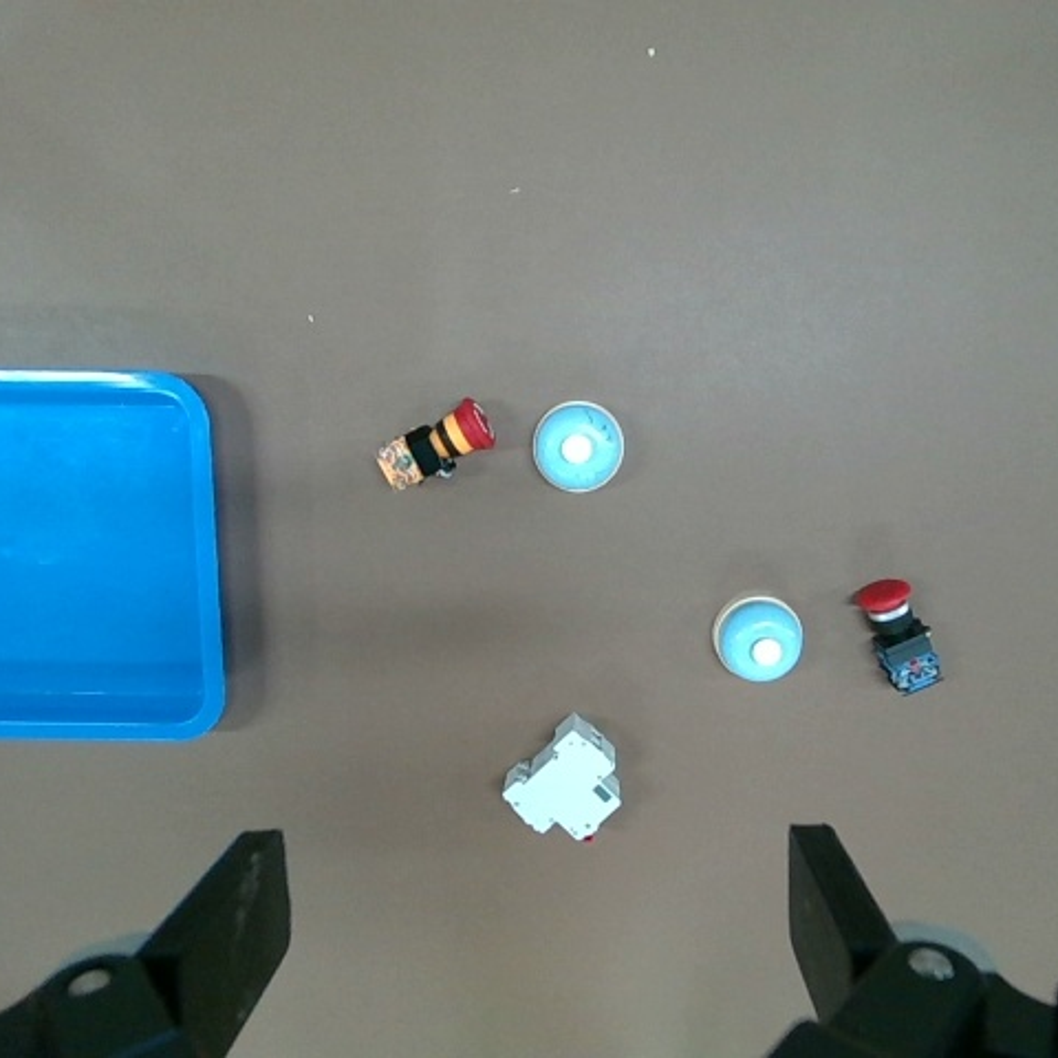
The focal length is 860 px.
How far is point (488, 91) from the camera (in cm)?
56.6
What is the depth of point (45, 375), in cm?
56.9
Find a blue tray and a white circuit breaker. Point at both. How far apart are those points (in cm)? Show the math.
Blue tray: pixel (51, 594), depth: about 62.4 cm
White circuit breaker: pixel (567, 787), depth: about 61.3 cm
Gap across the image: about 40.5 cm
Depth gap = 62.4 - 61.3 = 1.1 cm
Total distance = sqrt(gap across the image^2 + depth gap^2) = sqrt(40.5^2 + 1.1^2) = 40.5 cm
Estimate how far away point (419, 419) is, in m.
0.604
